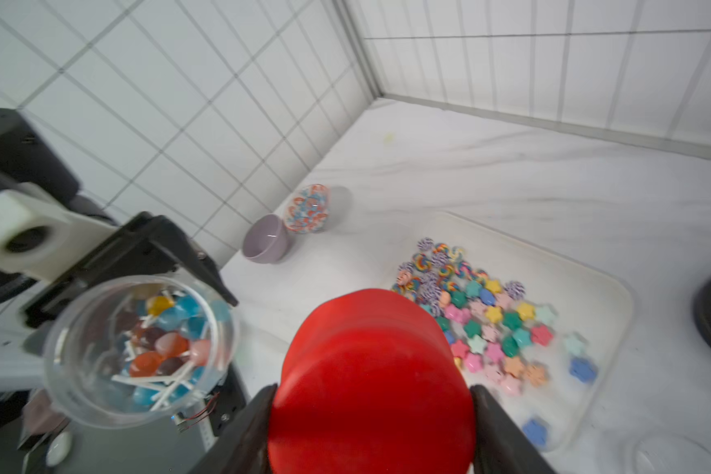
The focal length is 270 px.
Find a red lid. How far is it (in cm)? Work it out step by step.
Position in the image: (371, 421)
Endpoints: (278, 389), (467, 389)
Size in the image = 467 - 278 = 189 px
Physical size ≈ 5.2 cm
Depth = focal length · physical size / size in the image = 270 · 5.2 / 189 = 7.4 cm
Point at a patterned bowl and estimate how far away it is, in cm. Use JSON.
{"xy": [306, 216], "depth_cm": 66.5}
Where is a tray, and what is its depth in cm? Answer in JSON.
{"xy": [591, 301], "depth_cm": 34.8}
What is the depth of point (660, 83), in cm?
37.0
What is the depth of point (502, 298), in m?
0.387
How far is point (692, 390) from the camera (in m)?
0.277
